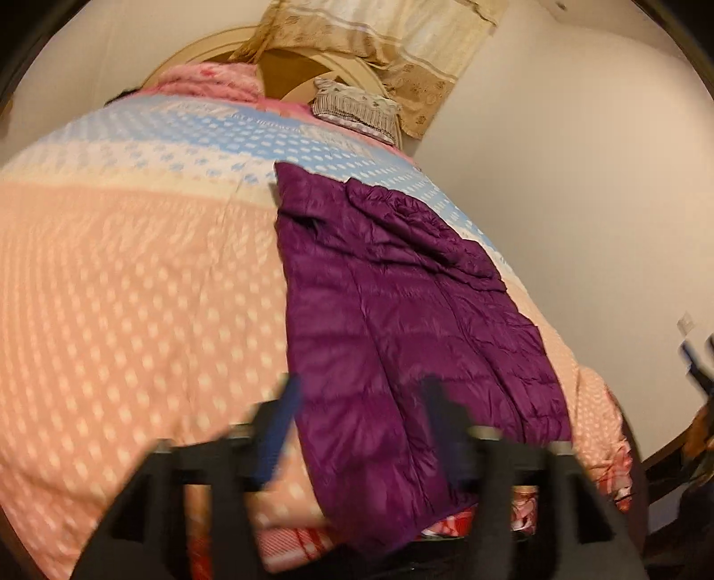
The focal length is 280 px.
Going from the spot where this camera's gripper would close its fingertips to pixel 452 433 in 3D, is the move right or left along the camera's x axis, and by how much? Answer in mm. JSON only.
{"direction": "right", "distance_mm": 30}

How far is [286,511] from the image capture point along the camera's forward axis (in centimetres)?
14.0

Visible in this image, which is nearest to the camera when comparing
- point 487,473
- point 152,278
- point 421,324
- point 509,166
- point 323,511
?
point 487,473

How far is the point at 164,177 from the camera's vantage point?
1.022 ft

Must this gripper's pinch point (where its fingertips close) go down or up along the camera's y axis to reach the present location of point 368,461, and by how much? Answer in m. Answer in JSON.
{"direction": "down", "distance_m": 0.072}

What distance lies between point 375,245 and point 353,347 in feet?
0.567

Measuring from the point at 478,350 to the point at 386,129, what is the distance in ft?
5.120

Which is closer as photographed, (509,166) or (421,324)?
(421,324)

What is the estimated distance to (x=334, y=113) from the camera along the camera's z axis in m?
1.217

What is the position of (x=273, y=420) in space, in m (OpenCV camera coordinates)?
(-0.027, 0.037, 0.080)

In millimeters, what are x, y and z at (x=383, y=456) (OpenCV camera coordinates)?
(19, 105, 173)

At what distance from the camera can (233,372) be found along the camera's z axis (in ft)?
0.596

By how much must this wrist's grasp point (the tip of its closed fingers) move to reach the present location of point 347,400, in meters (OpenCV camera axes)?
(-0.007, 0.037, 0.070)

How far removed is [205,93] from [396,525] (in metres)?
1.432

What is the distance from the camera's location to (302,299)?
9.90 inches

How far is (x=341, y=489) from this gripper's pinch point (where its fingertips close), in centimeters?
9.0

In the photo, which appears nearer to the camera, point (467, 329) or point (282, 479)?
point (282, 479)

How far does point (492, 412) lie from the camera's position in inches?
9.00

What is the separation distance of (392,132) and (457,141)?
1.985 ft

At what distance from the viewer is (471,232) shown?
0.794 meters

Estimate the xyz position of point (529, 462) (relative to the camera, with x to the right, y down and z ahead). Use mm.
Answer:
(50, 45, 59)

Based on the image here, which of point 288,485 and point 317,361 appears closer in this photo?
point 288,485

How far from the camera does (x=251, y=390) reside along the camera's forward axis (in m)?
0.179

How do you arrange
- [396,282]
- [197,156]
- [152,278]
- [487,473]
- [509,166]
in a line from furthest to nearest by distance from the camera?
[509,166], [197,156], [396,282], [152,278], [487,473]

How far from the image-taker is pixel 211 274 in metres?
0.238

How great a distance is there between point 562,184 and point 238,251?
5.622 ft

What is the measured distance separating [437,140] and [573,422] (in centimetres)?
196.0
